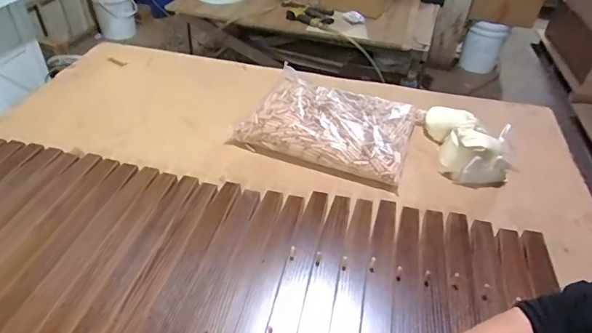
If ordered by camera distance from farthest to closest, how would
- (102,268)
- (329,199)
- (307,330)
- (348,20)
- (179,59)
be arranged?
(348,20), (179,59), (329,199), (102,268), (307,330)

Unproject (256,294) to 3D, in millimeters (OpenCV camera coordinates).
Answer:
(-55, 177, 568)

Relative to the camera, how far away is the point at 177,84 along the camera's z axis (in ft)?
3.349

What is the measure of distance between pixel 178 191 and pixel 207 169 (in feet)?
0.292

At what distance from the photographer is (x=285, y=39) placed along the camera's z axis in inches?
98.82

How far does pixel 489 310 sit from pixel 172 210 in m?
0.497

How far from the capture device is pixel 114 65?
3.494 feet

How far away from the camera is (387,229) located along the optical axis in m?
0.667

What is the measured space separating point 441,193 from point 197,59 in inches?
27.74

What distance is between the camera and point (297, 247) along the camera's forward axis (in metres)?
0.632

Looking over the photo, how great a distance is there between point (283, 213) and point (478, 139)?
397 mm

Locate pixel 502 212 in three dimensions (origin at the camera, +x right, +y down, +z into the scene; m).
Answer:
(0.365, 0.082, 0.729)

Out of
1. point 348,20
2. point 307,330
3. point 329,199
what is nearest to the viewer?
point 307,330

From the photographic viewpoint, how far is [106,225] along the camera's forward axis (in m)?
0.649

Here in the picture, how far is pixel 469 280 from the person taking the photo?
58.1 cm

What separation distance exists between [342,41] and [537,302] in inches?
66.56

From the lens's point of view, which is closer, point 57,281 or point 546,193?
point 57,281

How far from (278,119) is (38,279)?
48.3 centimetres

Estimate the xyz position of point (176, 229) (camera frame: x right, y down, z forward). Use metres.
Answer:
(-0.189, 0.099, 0.650)

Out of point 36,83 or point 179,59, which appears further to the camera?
point 36,83

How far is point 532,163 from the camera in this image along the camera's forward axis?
0.809 meters

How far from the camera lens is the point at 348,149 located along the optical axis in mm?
781

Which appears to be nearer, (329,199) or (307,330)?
(307,330)
